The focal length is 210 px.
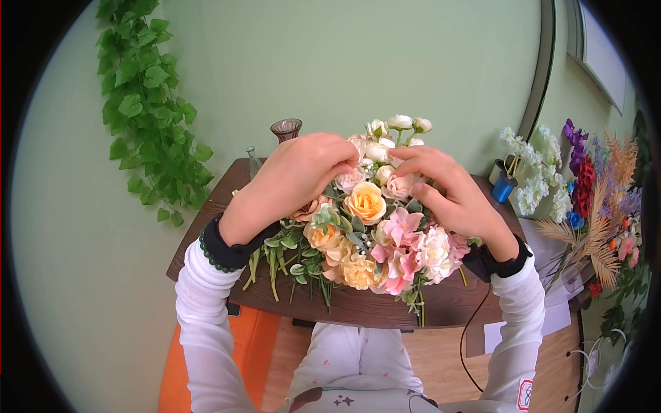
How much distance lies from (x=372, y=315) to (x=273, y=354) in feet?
2.85

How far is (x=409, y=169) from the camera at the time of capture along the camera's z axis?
0.21m

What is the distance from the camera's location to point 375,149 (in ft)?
0.84

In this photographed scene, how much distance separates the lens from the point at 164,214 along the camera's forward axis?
2.019 ft

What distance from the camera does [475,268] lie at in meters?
0.24

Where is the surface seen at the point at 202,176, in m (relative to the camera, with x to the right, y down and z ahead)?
(-0.542, -0.164, 0.738)

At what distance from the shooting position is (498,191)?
2.052ft

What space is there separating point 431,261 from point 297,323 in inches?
43.34

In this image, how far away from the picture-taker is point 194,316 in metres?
0.21

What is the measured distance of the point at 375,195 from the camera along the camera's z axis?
0.23m

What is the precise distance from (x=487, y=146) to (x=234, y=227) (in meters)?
0.89

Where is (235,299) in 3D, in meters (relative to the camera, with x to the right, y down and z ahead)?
(-0.251, 0.209, 0.462)

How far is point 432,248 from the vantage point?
0.18m

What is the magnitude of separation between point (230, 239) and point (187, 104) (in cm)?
61.8

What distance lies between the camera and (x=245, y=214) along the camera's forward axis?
185 mm

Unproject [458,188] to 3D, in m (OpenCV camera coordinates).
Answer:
(0.123, -0.027, 0.184)

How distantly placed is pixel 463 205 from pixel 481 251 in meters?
0.12

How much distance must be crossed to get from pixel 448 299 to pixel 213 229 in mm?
506
